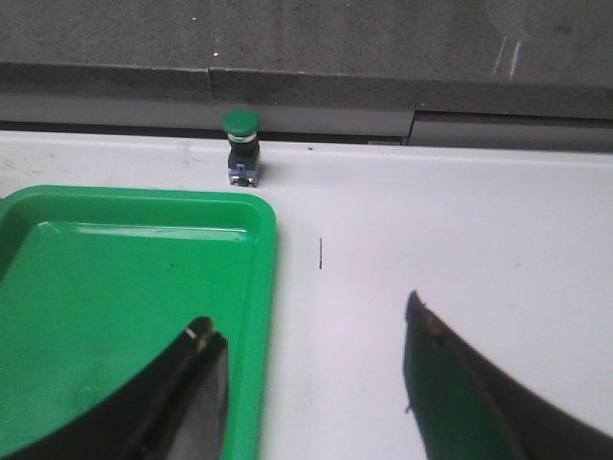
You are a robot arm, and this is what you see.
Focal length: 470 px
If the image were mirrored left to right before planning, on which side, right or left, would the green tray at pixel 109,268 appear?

right

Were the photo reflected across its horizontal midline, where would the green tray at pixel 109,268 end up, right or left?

left

